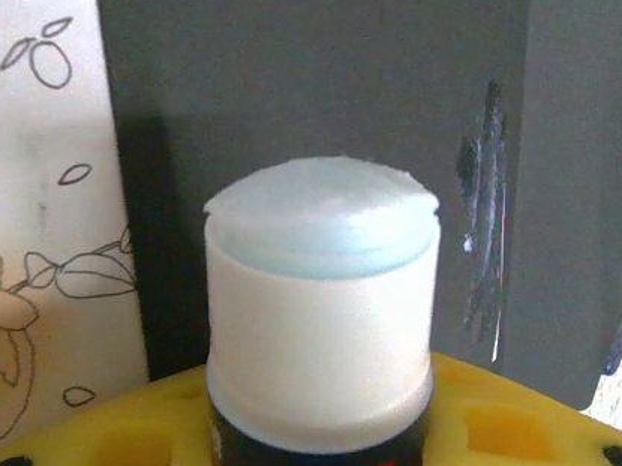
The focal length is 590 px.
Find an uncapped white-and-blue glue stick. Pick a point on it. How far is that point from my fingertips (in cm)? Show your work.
Where the fingertips would meet: pixel (314, 386), depth ≈ 9.4 cm
Uncapped white-and-blue glue stick: pixel (321, 321), depth ≈ 5.2 cm
Forward = object depth − fingertip depth = 5.2 − 9.4 = -4.2 cm
Right of the fingertips ≈ 0.0 cm
Down from the fingertips ≈ -2.1 cm
Straight-line distance = √(forward² + right² + down²) = √((-4.2)² + 0.0² + (-2.1)²) = 4.7 cm
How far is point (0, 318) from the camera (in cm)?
6.8
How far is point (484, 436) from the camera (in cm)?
7.1
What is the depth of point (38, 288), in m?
0.071
